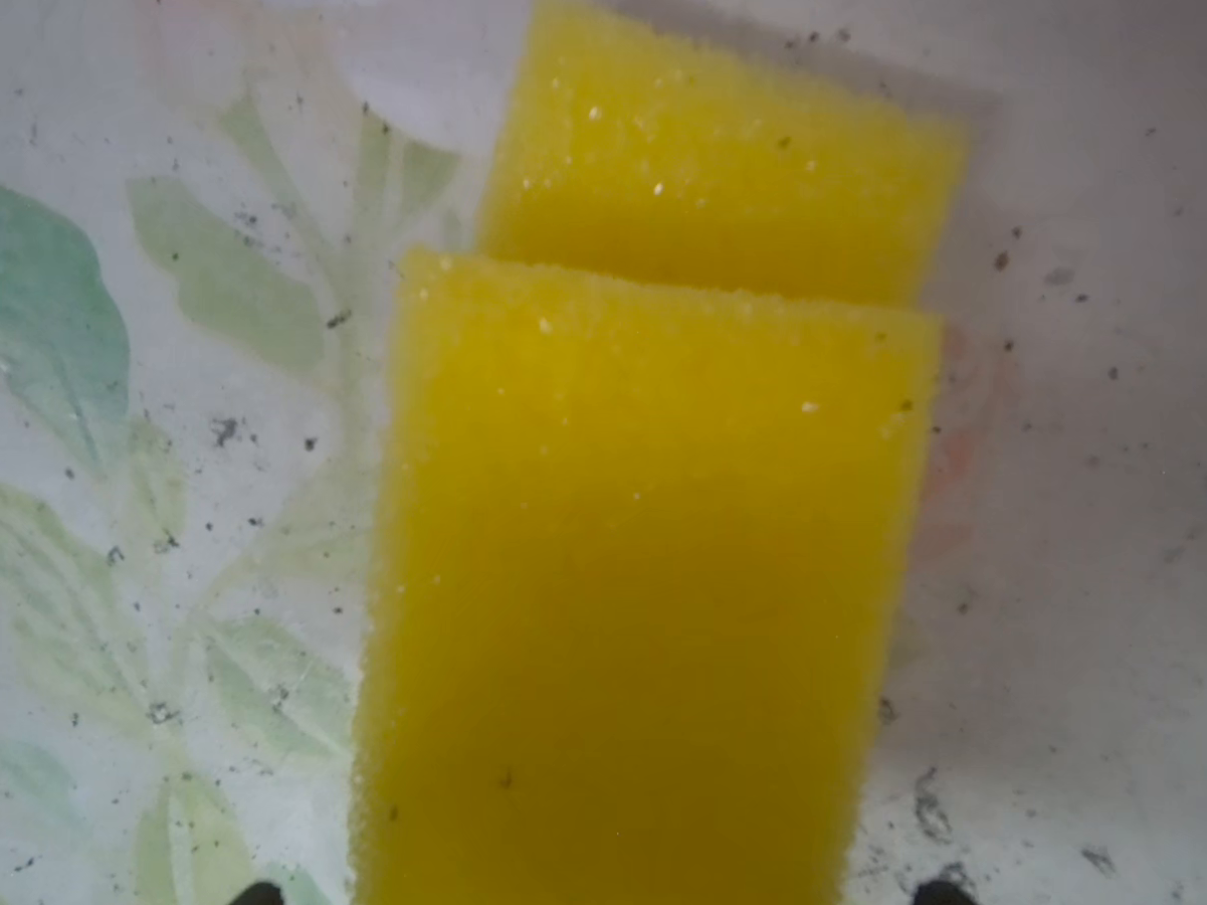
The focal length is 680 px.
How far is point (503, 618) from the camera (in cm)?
8.9
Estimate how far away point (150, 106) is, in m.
0.12
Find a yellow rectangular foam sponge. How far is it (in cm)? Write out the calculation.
Position in the image: (653, 455)
Opposite edges: (366, 668), (873, 729)
Size in the image = sqrt((873 - 366)^2 + (729 - 668)^2) = 511 px
Real size: about 6.8 cm
Distance = focal length * real size / size in the image = 680 * 6.8 / 511 = 9.0 cm
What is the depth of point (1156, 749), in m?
0.13
